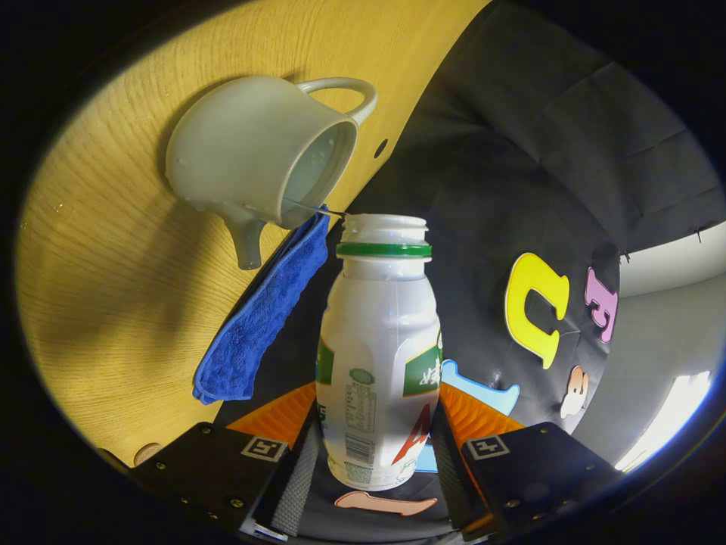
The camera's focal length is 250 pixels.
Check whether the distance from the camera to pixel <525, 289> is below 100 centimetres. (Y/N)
Y.
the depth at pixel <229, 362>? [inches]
Roughly 9.5 inches.
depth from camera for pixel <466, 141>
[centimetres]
Roughly 47.7 centimetres.
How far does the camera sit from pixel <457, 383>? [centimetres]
Roughly 45.4 centimetres.
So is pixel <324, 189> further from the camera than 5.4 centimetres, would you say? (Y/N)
Y.
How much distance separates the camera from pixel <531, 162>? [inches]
Roughly 18.8 inches.
